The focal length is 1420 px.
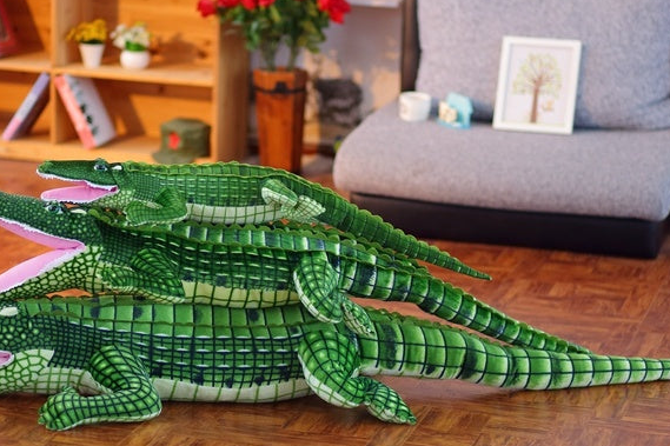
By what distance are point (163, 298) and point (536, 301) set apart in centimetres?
137

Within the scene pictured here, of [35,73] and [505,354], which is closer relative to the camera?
[505,354]

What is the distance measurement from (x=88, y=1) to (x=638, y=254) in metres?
2.48

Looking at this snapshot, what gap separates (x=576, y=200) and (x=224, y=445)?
1.88 metres

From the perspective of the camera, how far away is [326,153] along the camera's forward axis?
5.73m

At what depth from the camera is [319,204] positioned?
3252 mm

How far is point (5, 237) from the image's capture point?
175 inches

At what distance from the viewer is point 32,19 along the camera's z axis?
582 cm

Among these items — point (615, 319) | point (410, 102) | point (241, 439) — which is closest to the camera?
point (241, 439)

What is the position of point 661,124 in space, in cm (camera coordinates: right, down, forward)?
(113, -34, 496)

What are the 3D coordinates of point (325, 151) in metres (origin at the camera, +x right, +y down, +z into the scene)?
(-0.04, -0.29, 5.74)

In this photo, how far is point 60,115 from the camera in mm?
5524

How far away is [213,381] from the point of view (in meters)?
3.09

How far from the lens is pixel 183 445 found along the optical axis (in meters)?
2.92

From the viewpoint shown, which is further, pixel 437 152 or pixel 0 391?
pixel 437 152

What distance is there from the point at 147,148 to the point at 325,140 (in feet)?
2.40

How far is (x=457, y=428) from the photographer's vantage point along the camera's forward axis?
122 inches

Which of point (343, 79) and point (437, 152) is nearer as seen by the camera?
point (437, 152)

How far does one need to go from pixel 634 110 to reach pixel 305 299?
2.27 m

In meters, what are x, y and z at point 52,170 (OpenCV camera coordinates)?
(-0.62, -0.12, 3.07)

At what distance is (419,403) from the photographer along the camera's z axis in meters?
3.24

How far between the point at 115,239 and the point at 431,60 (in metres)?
2.30

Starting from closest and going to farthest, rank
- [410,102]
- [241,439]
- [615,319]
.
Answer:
[241,439], [615,319], [410,102]
